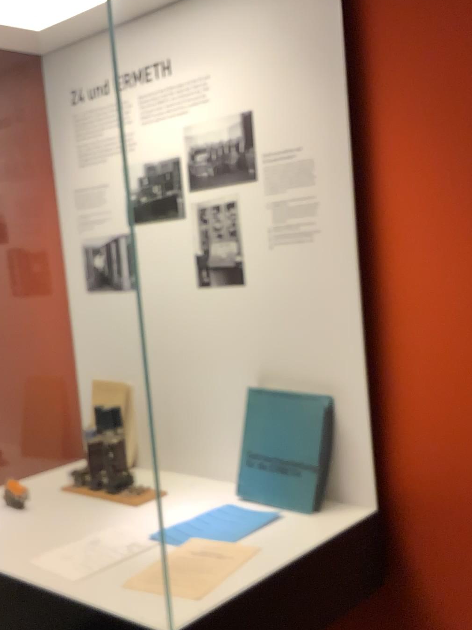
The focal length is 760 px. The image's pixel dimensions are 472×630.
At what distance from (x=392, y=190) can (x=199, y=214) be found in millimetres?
481

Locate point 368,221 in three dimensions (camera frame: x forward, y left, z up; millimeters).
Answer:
(1453, -251, 178)

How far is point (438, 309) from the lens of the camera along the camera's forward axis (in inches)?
54.6

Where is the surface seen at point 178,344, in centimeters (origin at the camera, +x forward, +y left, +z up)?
(180, 14, -7)

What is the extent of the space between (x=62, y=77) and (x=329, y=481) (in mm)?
1222

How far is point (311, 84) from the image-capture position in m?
1.47

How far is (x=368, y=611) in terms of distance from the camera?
5.15 ft

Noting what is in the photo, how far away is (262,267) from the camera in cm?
162

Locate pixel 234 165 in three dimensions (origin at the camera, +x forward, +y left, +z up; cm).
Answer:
(163, 0, 32)

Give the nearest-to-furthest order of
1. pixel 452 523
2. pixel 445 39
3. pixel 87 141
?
pixel 445 39 < pixel 452 523 < pixel 87 141

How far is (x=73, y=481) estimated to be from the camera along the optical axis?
1.79 metres

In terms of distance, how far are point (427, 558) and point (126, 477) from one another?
70 centimetres

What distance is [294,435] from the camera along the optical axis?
5.04 ft

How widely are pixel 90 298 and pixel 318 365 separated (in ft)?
2.43

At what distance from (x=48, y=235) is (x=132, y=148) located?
46cm

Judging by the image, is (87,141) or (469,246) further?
(87,141)

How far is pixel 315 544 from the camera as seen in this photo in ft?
4.42

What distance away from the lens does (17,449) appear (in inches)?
93.0

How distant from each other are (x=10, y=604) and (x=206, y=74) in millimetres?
1133

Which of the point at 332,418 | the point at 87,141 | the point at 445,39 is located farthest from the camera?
the point at 87,141

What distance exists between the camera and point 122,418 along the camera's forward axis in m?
1.93
